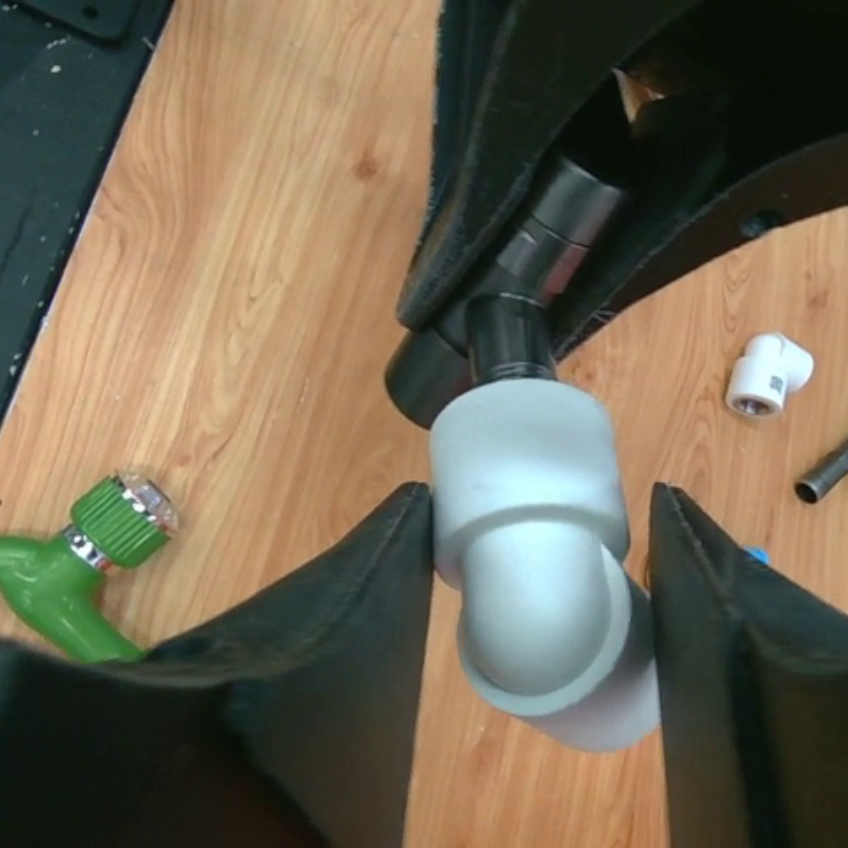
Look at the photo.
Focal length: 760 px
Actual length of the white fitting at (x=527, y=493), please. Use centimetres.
6.5 cm
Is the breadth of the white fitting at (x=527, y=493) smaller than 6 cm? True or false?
true
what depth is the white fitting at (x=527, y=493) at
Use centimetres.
12.7 cm
